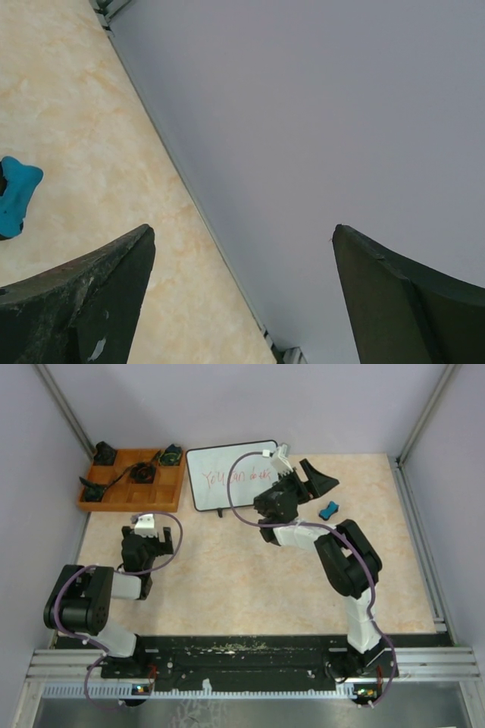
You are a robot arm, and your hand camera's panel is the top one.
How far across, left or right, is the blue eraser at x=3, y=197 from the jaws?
left by 8.5 in

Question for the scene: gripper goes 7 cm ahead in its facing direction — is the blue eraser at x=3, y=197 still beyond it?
yes

